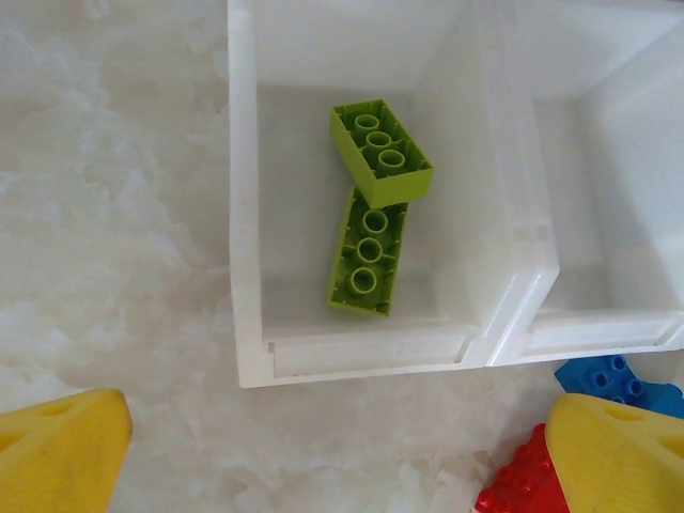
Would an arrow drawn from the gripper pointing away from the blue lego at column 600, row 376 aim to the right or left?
left
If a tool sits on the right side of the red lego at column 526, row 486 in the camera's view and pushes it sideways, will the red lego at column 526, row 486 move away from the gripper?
no
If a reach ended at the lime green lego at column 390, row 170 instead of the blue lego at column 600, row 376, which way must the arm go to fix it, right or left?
right
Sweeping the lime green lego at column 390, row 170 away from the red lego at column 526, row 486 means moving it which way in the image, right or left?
left
